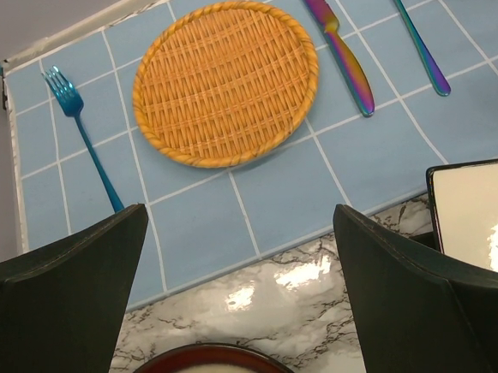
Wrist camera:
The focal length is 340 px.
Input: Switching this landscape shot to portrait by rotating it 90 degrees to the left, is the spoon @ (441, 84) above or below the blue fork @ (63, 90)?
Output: above
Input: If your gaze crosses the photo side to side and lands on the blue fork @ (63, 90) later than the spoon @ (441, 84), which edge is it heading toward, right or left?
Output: left
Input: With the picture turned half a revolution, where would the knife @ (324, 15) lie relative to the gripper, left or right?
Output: left
